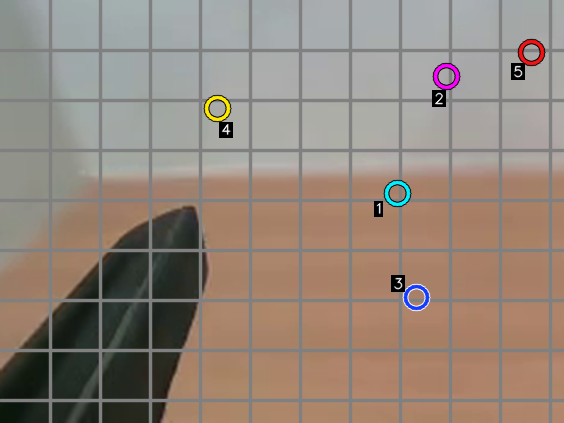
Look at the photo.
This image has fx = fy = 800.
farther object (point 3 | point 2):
point 2
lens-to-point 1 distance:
89 centimeters
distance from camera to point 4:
97 centimeters
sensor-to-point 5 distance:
83 centimeters
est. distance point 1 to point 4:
24 centimeters
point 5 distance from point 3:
31 centimeters
